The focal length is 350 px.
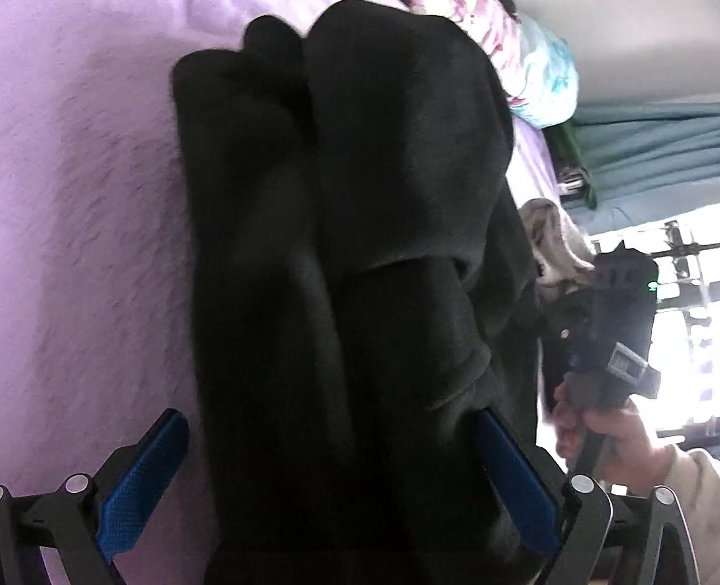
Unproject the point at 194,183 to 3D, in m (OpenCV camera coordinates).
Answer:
(-0.065, -0.046, 0.124)

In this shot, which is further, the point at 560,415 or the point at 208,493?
the point at 560,415

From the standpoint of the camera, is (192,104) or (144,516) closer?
(144,516)

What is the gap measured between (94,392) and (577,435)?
0.306m

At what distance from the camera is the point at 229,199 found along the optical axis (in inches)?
4.89

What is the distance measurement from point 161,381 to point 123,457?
5.8 centimetres

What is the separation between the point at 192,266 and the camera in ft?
0.485

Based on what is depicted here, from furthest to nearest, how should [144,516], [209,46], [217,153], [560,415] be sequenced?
[560,415] → [209,46] → [217,153] → [144,516]

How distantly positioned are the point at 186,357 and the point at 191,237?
5.7 cm

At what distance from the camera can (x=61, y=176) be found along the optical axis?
0.339 feet

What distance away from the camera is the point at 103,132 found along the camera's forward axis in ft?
0.398

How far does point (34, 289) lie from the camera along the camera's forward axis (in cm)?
9.0

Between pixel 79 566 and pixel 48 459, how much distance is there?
0.084 m

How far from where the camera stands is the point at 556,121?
89.0cm

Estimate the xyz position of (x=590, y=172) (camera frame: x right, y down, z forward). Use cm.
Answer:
(102.9, -54.8, 122.1)

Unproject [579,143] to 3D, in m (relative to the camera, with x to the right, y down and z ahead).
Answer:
(1.041, -0.714, 1.274)

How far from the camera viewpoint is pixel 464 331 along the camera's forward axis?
11.9cm

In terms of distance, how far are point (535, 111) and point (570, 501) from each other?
1.091m

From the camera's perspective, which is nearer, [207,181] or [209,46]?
[207,181]

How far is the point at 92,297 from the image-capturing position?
0.110m

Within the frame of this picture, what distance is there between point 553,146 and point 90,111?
4.341ft

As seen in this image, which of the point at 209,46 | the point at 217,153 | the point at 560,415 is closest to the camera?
the point at 217,153

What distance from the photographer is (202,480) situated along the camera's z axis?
0.401 ft
